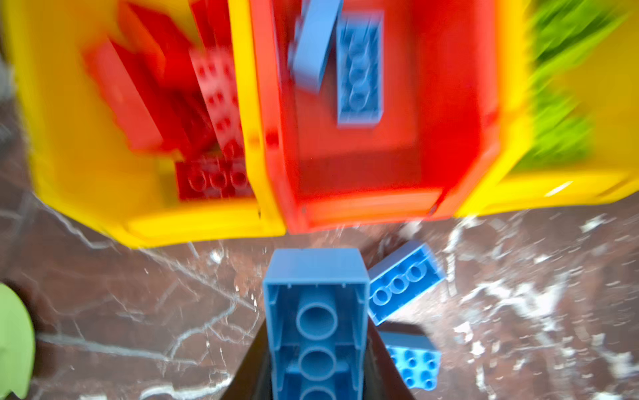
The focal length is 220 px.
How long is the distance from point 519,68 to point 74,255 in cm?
34.9

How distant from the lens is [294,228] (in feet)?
0.526

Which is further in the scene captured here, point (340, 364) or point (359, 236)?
point (359, 236)

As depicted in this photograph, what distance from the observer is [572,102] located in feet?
0.572

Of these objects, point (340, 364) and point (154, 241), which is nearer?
point (340, 364)

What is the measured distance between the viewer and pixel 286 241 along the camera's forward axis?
199 mm

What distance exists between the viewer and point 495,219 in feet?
0.641

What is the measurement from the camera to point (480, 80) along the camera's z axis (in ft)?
0.366

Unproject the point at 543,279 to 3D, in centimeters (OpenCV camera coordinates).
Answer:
(20.1, 6.7, 20.0)

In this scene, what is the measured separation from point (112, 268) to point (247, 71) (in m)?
0.213

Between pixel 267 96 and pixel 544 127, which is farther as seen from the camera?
pixel 544 127

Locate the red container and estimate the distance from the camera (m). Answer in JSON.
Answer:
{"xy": [362, 207], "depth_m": 0.154}

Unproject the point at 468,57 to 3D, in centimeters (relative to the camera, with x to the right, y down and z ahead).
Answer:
(7.9, -7.0, 11.9)

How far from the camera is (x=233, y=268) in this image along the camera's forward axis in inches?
7.96

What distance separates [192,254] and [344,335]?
6.93 inches

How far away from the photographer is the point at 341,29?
164 millimetres

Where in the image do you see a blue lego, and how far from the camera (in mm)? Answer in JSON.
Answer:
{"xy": [316, 277], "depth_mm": 66}

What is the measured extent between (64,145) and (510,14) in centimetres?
24.2

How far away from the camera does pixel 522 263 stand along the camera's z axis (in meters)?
0.199
